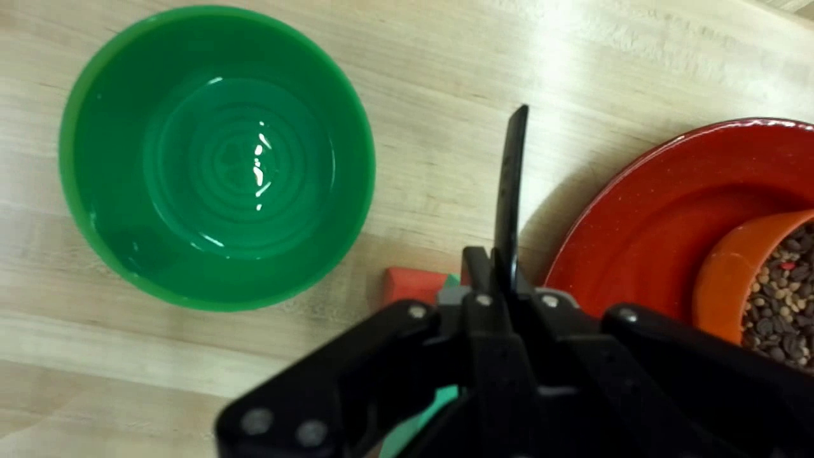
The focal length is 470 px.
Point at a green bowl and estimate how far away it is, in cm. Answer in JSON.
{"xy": [220, 302], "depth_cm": 19.4}
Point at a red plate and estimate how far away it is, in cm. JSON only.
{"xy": [634, 196], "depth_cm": 25.0}
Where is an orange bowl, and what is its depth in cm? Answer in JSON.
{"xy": [715, 298], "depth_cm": 25.0}
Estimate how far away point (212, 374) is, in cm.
25.6
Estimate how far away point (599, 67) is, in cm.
25.9
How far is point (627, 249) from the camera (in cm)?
26.8
